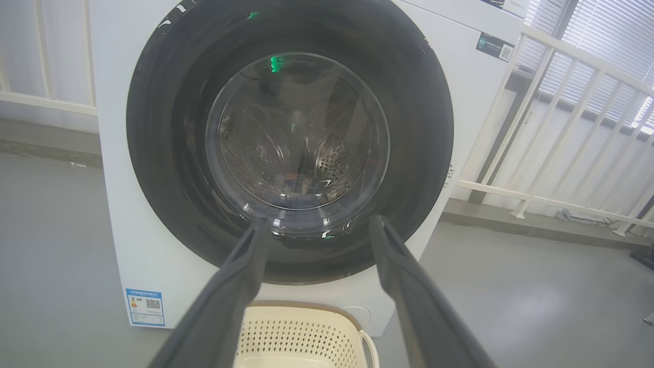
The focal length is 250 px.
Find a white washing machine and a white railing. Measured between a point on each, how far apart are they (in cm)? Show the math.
White washing machine: pixel (292, 109), depth ≈ 39.3 cm
White railing: pixel (557, 46), depth ≈ 123.8 cm
Offset in the image plane ≈ 142.5 cm
Depth offset = 123.8 - 39.3 = 84.5 cm
Straight-line distance = √(offset in the image plane² + depth offset²) = √(142.5² + 84.5²) = 165.7 cm
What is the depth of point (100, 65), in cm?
31.5
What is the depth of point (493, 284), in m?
1.038
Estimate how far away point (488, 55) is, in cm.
37.9
